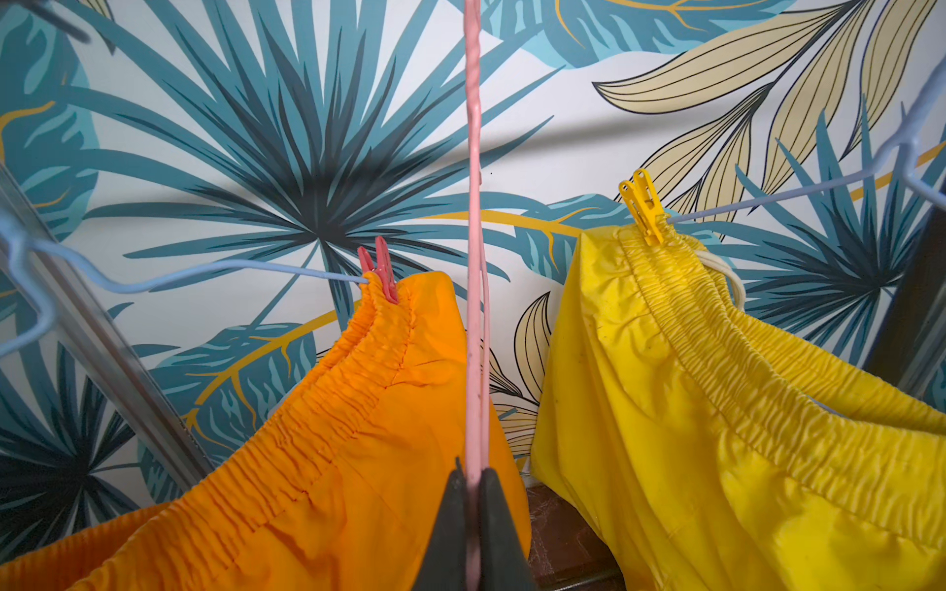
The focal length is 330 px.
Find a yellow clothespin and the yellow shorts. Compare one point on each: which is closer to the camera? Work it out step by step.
Yellow clothespin: at (638, 191), depth: about 25.7 cm
Yellow shorts: at (730, 487), depth: about 20.8 cm
Comparison: 20.8 < 25.7
Answer: yellow shorts
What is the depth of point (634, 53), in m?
0.356
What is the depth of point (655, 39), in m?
0.353
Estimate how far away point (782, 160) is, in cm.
41.9
